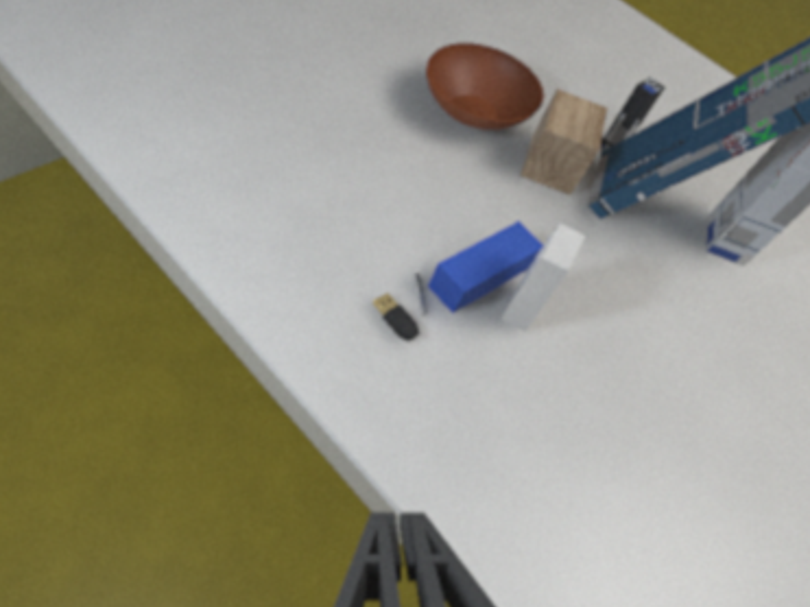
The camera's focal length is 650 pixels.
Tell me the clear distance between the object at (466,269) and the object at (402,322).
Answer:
30 millimetres
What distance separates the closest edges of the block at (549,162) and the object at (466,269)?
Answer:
74 millimetres
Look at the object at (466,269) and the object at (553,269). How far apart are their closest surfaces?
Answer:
7 millimetres
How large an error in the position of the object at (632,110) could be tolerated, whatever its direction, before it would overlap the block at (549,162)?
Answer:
25 millimetres
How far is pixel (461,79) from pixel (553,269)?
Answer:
248 millimetres
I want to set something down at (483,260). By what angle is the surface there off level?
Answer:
0°
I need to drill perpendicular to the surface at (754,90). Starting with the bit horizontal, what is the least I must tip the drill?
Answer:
29°
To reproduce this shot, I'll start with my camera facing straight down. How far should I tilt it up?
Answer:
39°
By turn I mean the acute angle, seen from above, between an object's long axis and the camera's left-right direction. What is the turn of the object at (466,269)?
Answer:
40°
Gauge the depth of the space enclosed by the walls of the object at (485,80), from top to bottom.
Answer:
29 millimetres
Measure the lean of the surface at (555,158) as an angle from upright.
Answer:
0°
